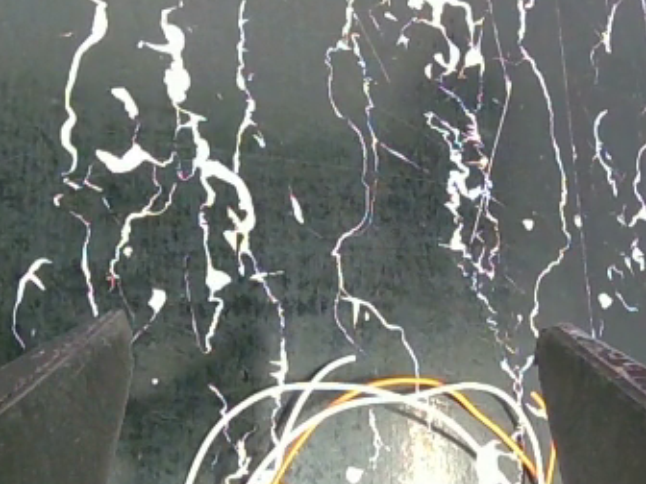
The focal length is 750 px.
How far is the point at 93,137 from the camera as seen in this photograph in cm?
24.8

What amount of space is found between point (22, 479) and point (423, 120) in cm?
23.0

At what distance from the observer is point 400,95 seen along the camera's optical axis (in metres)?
0.30

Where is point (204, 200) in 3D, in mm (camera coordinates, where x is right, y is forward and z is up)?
(-40, 258, 14)

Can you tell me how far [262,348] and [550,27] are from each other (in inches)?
7.82

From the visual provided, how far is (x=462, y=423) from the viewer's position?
278mm

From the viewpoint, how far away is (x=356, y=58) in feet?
0.96

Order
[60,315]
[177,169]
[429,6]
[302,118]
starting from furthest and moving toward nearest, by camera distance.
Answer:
[429,6] → [302,118] → [177,169] → [60,315]

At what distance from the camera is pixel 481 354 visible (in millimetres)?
288

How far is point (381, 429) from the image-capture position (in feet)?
0.87

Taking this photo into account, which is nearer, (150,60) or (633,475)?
(633,475)

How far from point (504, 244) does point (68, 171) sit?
0.17 m

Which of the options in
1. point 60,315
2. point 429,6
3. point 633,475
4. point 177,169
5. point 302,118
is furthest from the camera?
point 429,6

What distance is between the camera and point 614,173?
0.33m

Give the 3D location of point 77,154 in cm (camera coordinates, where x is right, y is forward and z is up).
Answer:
(-7.9, 24.5, 2.8)

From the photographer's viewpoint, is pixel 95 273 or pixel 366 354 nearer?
pixel 95 273

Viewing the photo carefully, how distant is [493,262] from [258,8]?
13.4 centimetres

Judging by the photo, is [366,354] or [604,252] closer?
[366,354]

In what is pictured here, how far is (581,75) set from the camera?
1.107 ft

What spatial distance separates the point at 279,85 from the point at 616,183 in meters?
0.16

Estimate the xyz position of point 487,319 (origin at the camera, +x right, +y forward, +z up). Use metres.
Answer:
(0.065, 0.292, -0.031)

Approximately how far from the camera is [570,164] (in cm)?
32.4

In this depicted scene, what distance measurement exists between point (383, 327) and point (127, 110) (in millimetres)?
117
